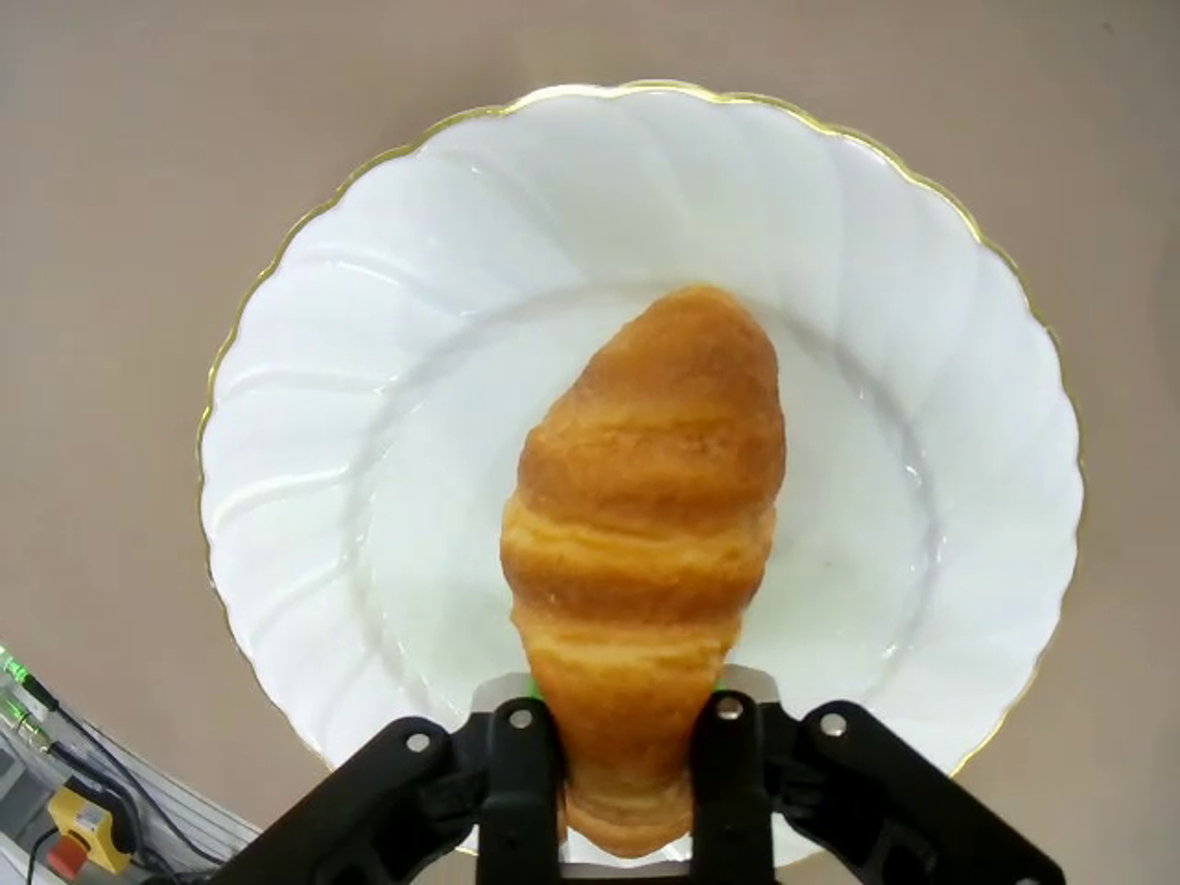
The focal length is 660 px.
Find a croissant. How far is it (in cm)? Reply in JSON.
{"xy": [646, 517], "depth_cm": 10.5}
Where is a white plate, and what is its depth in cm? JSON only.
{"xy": [332, 424], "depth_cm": 14.1}
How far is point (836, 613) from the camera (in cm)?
14.9
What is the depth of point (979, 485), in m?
0.131
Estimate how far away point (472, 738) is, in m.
0.104
